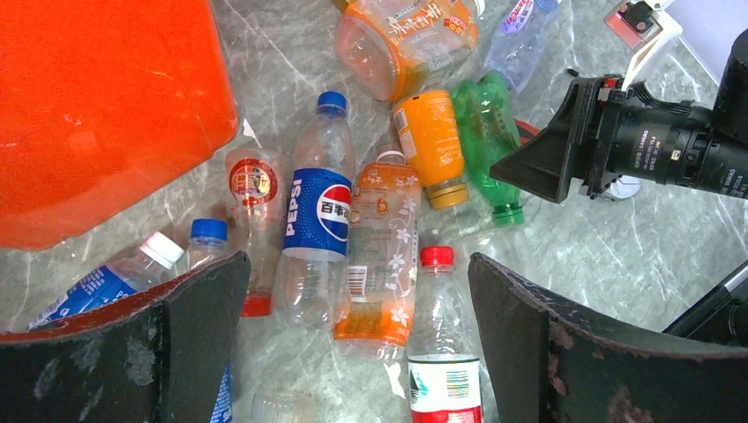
Calling sorted(objects, key=lambda o: o.y) on pixel coordinates with y pointing down, which is last, the green bottle located at (489, 134) or the Pepsi bottle located at (310, 270)?
[1] the green bottle [2] the Pepsi bottle
=> 2
After rotating the photo 90 degrees clockwise, is the green bottle located at (489, 134) higher or lower than the Pepsi bottle located at (310, 270)?
[1] lower [2] higher
=> 1
If every pixel's x is replaced by the image width minus x, which side of the Pepsi bottle located at (310, 270) does the green bottle located at (489, 134) land on, left or right?
[1] right [2] left
=> 2
Which side of the photo, top or bottom, should a crop start from so that the green bottle located at (489, 134) disappears before the Pepsi bottle located at (310, 270)?
[1] bottom [2] top
=> 2
If this photo were printed and then turned round through a full circle, which side would the orange bin located at (117, 110) be on, left or right?
[1] right [2] left
=> 2
